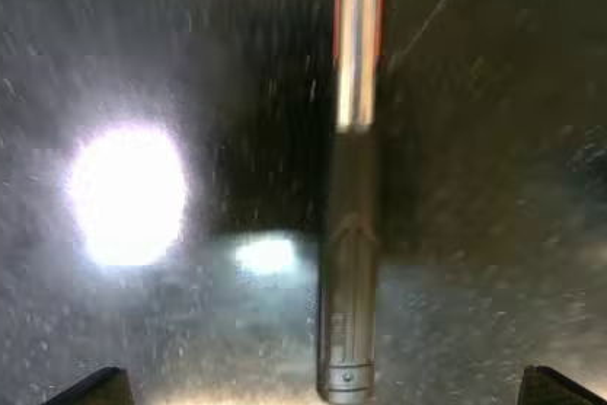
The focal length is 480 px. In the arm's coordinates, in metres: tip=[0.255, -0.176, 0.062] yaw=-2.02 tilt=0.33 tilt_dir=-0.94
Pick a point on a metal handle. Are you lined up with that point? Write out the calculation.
Metal handle: at (351, 181)
Where the gripper would land: (311, 237)
Offset right in the picture ≈ 0.013 m
Offset up in the picture ≈ 0.023 m
Picture right, in the arm's axes = (cos(yaw), sin(yaw)) = (cos(-2.02), sin(-2.02)) = (-0.434, -0.901)
Picture up, in the arm's axes = (-sin(yaw), cos(yaw)) = (0.901, -0.434)
Move = offset right × picture right + offset up × picture up = 0.013 × (-0.434, -0.901) + 0.023 × (0.901, -0.434) = (0.015, -0.022) m
Goal = tip + move = (0.255, -0.176) + (0.015, -0.022) = (0.270, -0.198) m
Distance to move = √(0.015² + (-0.022)²) = 0.027 m
Lined up (within 0.02 m)? 0.027 ≥ 0.02, so no
